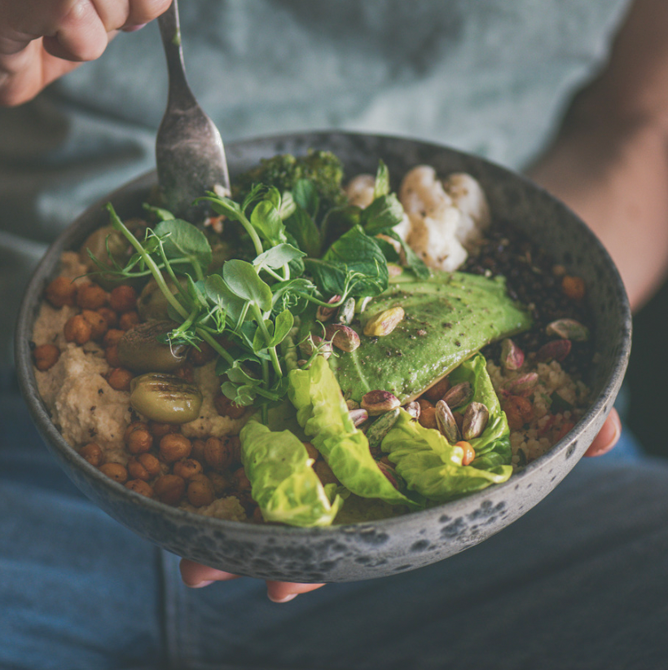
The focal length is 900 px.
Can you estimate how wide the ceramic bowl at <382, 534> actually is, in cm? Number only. 18.7
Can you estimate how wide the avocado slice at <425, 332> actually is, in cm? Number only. 4.1
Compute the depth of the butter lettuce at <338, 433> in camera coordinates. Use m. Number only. 0.299
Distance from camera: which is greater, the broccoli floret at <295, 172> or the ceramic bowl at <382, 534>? broccoli floret
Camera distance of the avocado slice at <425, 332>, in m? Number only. 0.337
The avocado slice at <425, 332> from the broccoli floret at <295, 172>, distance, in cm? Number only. 9.1
